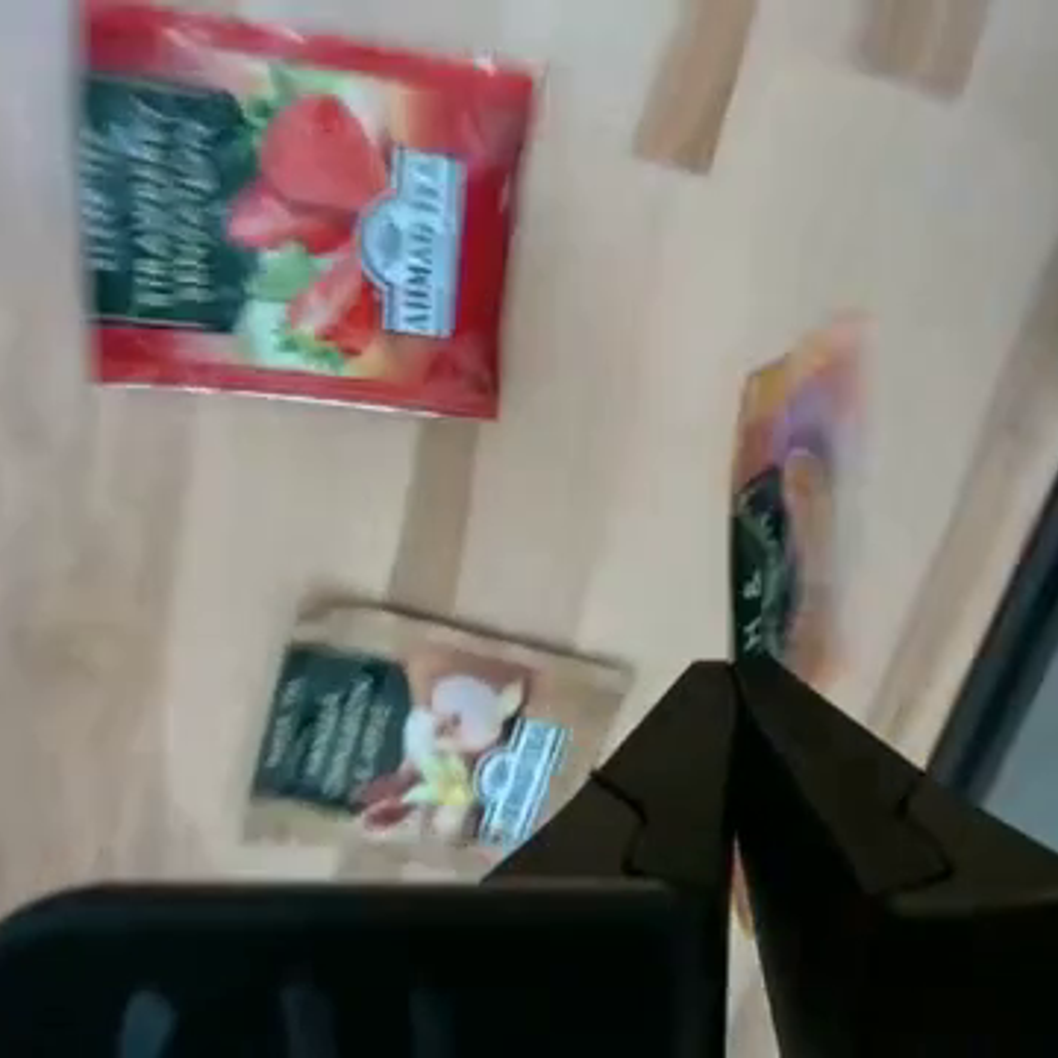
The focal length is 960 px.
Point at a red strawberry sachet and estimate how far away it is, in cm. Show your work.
Position in the image: (301, 160)
Endpoints: (80, 189), (510, 232)
Size in pixels = √((510 − 80)² + (232 − 189)²) = 432 px
True size ≈ 7.6 cm
Distance = focal length × true size / size in pixels = 960 × 7.6 / 432 = 16.9 cm
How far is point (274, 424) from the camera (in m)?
0.191
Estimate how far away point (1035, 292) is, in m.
0.200
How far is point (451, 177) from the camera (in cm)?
17.3
